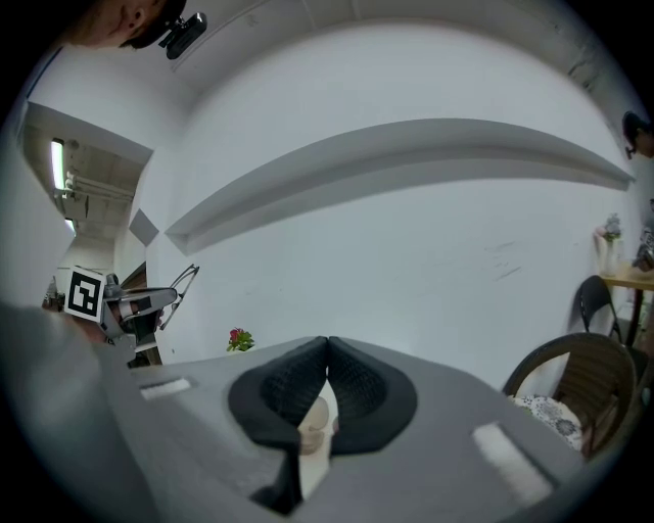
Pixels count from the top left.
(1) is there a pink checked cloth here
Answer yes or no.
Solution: no
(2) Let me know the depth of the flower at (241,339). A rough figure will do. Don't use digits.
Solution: five hundred forty-one millimetres
